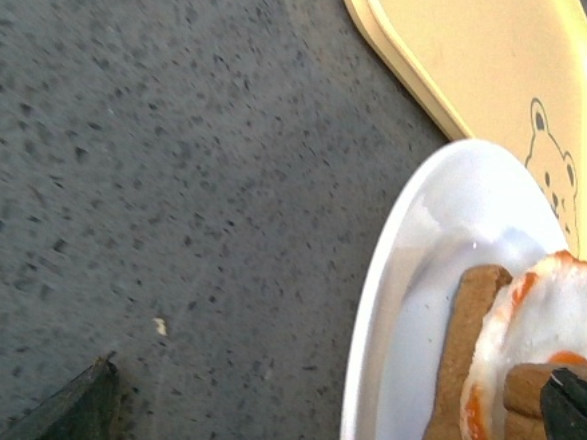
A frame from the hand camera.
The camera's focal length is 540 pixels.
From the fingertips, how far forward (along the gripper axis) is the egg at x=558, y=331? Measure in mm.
74mm.

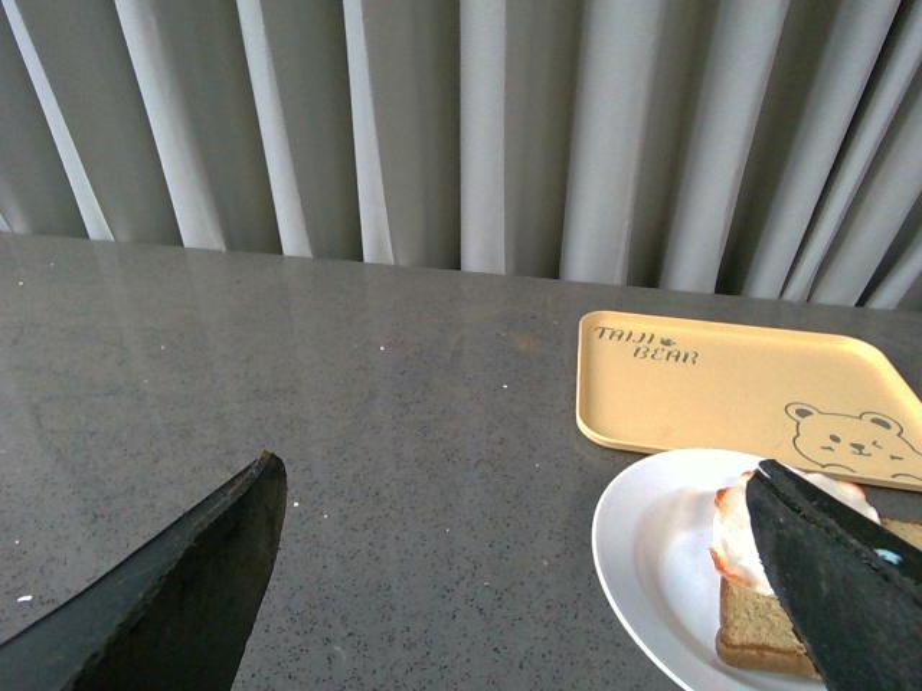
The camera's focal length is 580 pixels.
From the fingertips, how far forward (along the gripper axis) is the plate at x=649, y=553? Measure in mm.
178mm.

